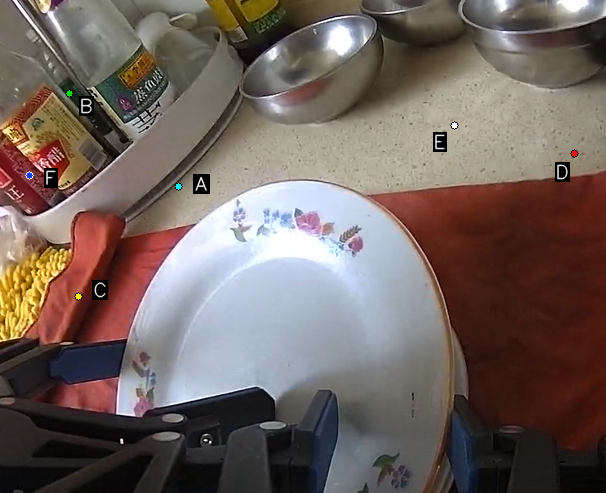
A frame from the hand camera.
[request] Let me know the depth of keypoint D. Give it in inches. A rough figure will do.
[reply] 10
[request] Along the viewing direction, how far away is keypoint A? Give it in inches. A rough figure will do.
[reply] 17
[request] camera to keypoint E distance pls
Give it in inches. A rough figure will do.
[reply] 12
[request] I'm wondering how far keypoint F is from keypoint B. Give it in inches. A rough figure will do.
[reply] 3
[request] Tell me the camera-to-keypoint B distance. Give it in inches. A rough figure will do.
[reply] 16
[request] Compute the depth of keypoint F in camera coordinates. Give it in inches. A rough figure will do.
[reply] 17
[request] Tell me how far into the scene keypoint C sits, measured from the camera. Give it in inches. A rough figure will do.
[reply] 15
